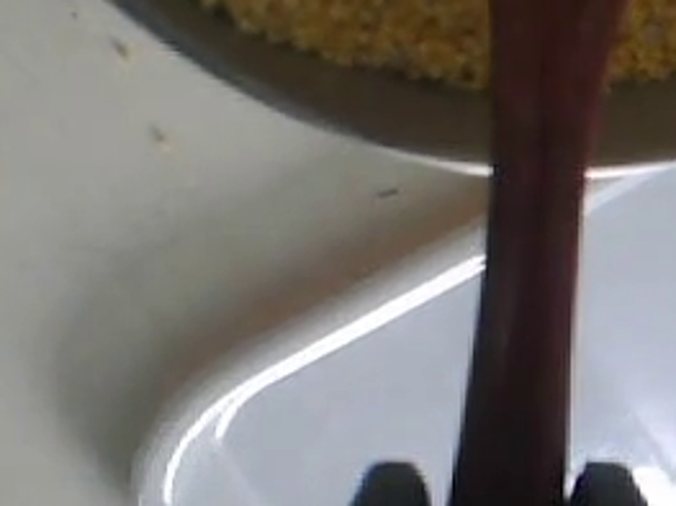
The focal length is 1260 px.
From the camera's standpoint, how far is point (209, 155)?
200 mm

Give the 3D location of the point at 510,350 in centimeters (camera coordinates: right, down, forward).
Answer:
(1.4, 0.8, 10.4)

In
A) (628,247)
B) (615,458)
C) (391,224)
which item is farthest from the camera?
(615,458)

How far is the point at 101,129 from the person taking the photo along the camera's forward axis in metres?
0.19

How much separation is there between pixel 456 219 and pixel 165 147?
0.06 metres

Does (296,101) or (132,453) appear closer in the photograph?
(296,101)

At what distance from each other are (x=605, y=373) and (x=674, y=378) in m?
0.02

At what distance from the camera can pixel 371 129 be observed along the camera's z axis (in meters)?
0.12

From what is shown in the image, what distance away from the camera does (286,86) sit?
113 millimetres

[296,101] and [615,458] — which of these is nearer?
[296,101]

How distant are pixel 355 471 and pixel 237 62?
0.527 feet

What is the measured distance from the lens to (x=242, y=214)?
0.687ft

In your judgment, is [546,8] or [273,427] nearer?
[546,8]

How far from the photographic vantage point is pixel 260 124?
200mm

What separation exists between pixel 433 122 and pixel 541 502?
0.130ft

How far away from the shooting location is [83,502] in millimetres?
236

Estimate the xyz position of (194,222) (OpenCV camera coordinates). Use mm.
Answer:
(-23, -5, 207)

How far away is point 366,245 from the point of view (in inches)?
8.78

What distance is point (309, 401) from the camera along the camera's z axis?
0.24 meters

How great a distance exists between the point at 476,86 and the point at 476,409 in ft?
0.13

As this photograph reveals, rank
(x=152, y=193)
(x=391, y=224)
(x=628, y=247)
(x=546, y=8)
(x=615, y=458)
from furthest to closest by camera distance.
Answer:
1. (x=615, y=458)
2. (x=628, y=247)
3. (x=391, y=224)
4. (x=152, y=193)
5. (x=546, y=8)

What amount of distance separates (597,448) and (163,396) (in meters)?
0.11

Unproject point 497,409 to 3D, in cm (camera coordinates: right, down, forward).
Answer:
(1.3, 1.3, 10.4)
